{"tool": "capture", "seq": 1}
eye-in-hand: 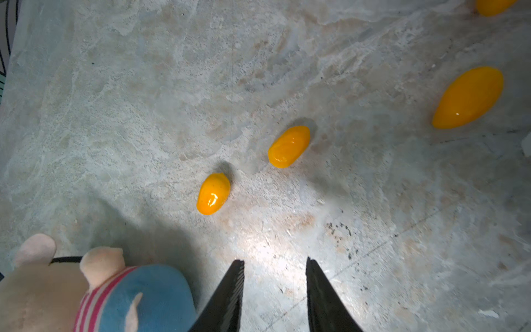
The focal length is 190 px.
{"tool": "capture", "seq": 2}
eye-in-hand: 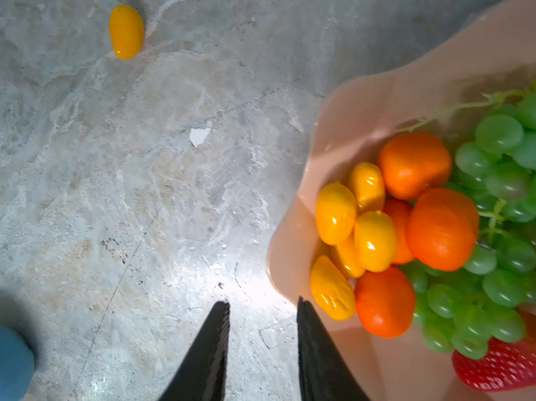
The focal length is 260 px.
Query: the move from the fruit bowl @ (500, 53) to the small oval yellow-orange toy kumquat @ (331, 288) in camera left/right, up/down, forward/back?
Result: left: 3.3 inches; down: 5.0 inches; forward: 1.0 inches
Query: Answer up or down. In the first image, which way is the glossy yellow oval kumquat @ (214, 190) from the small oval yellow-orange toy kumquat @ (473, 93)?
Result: down
